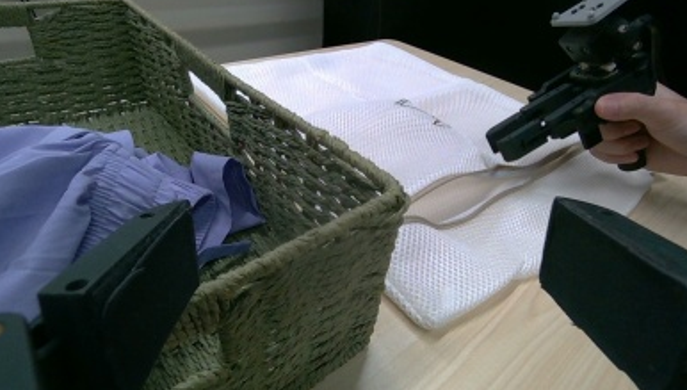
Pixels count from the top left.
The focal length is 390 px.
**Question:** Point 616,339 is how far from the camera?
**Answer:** Maybe 7.4 centimetres.

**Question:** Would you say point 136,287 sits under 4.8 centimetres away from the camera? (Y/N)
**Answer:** N

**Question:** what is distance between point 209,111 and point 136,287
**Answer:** Approximately 25.4 centimetres.

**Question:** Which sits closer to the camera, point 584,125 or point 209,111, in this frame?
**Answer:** The nearer one is point 209,111.

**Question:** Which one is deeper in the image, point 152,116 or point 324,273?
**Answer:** Probably point 152,116.

